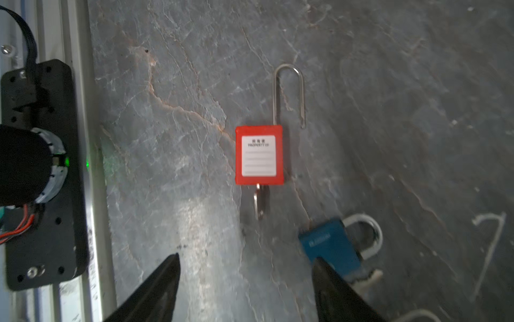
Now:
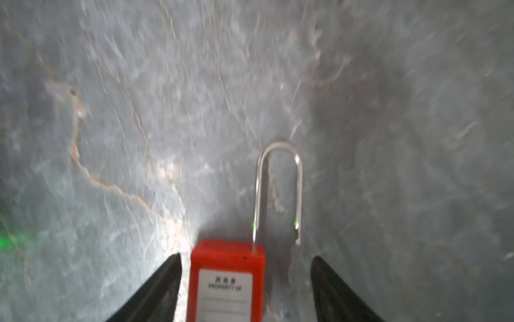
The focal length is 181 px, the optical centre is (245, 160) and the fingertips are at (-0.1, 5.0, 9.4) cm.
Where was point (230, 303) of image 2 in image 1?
[262, 153]
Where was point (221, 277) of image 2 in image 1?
[255, 139]
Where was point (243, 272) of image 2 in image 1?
[269, 135]
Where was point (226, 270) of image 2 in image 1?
[258, 135]
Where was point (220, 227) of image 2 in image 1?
[250, 124]
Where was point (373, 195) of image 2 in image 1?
[353, 93]
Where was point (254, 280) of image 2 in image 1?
[277, 139]
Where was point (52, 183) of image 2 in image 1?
[138, 109]
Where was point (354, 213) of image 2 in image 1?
[341, 106]
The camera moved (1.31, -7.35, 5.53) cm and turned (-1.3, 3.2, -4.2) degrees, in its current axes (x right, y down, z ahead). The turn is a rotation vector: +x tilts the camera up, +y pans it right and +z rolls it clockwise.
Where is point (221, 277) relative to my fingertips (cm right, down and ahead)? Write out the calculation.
In image 1: (255, 139)
Lens distortion: small
Corrected for the turn = (255, 139) rotated by (1.3, -3.2, 4.2) degrees = (247, 135)
Disparity in y = 135 - 277 = -142 px
Pixels from centre = 135 - 160 = -25 px
Depth = (focal length · move down - pixels from centre · move ahead) / disparity = (181 · (-7.35) - (-25) · 5.53) / (-142) = (-1330.35 - (-138.25)) / (-142) = -1192.1 / (-142) = 8.4 cm
Right of the camera ≈ -1.1 cm
Down from the camera ≈ 5.1 cm
Offset = (right, down, depth) - fingertips = (-1.1, 5.1, 8.4) - (-0.1, 5.0, 9.4) = (-1.0, 0.1, -1.0) cm
Between the fingers? yes
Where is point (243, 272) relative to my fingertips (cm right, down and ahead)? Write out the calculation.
In image 1: (269, 135)
Lens distortion: small
Corrected for the turn = (269, 135) rotated by (1.3, -3.2, 4.2) degrees = (261, 132)
Disparity in y = 132 - 272 = -140 px
Pixels from centre = 132 - 160 = -28 px
Depth = (focal length · move down - pixels from centre · move ahead) / disparity = (181 · (-7.35) - (-28) · 5.53) / (-140) = (-1330.35 - (-154.84)) / (-140) = -1175.51 / (-140) = 8.4 cm
Right of the camera ≈ -0.1 cm
Down from the camera ≈ 4.9 cm
Offset = (right, down, depth) - fingertips = (-0.1, 4.9, 8.4) - (-0.1, 5.0, 9.4) = (0.0, -0.1, -1.0) cm
Between the fingers? yes
